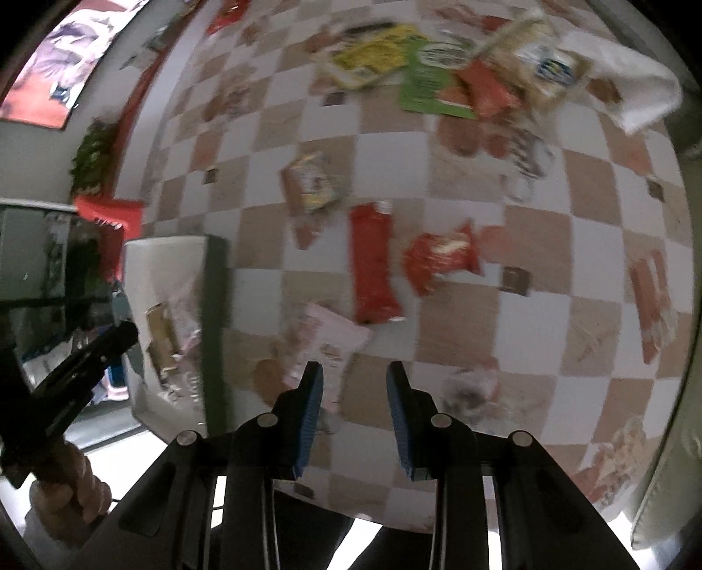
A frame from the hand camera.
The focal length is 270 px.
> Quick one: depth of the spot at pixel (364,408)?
Its depth is about 225 mm.
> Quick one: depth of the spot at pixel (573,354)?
Its depth is about 165 mm.
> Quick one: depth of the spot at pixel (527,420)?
Its depth is about 179 mm.
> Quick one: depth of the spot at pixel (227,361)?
Its depth is about 277 mm.
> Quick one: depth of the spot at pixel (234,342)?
Its depth is about 272 mm.
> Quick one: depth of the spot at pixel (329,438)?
Its depth is about 238 mm.
